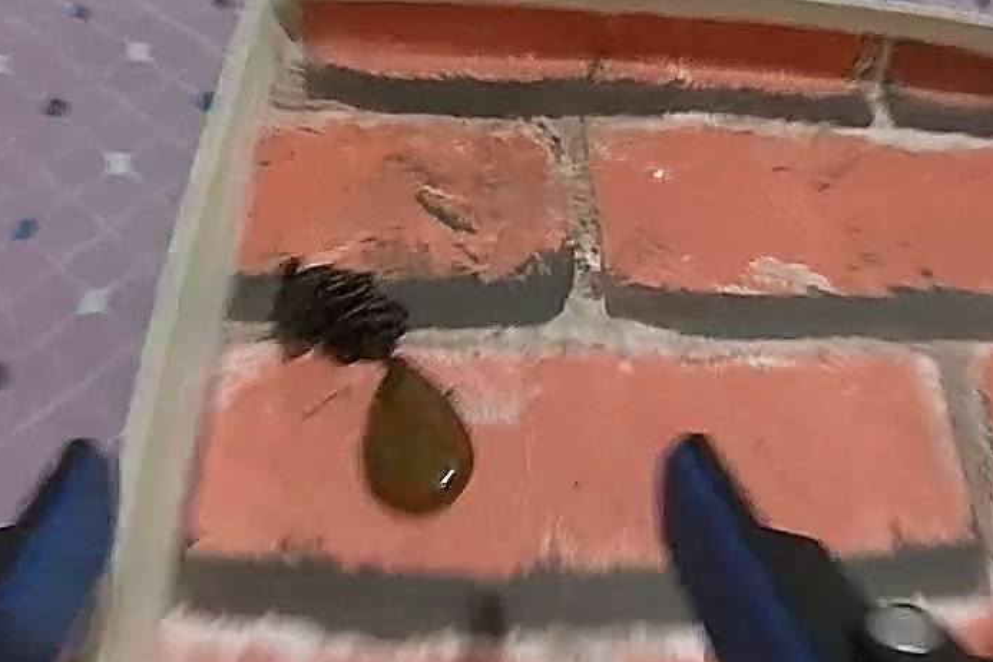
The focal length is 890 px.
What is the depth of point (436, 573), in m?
0.19
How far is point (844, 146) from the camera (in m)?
0.26
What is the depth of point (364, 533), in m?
0.19
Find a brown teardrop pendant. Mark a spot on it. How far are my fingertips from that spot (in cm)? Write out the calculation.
Where the fingertips would meet: pixel (380, 458), depth ~ 13.1 cm
Brown teardrop pendant: pixel (419, 453), depth ~ 19.9 cm
Forward = object depth - fingertip depth = 19.9 - 13.1 = 6.8 cm
Right of the fingertips ~ 0.9 cm
Down from the fingertips ~ 1.7 cm
Total distance = sqrt(forward**2 + right**2 + down**2) = sqrt(6.8**2 + 0.9**2 + 1.7**2) = 7.1 cm
